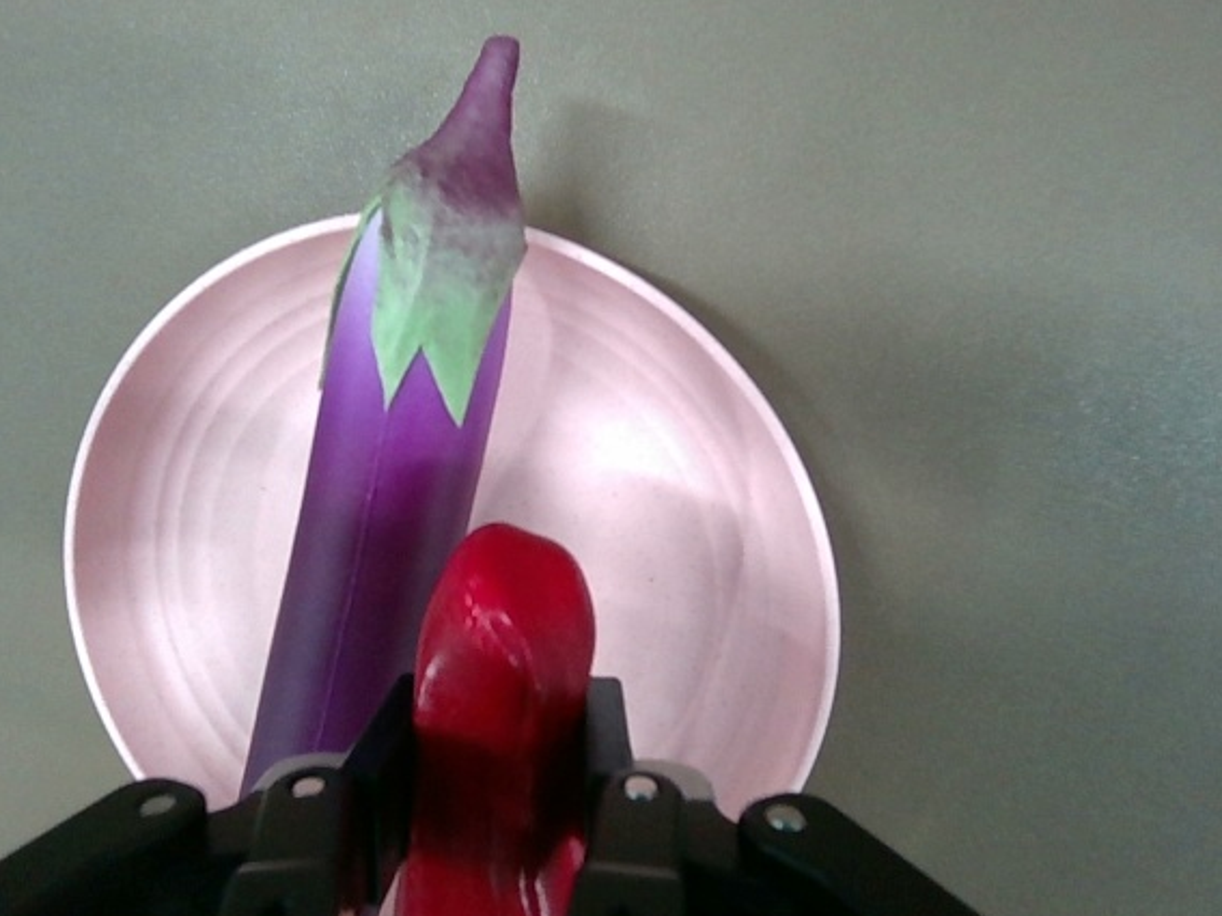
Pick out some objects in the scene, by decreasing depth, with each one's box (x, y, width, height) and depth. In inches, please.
- pink plate: [65, 216, 773, 599], 8.1 in
- purple eggplant: [241, 37, 285, 756], 6.2 in

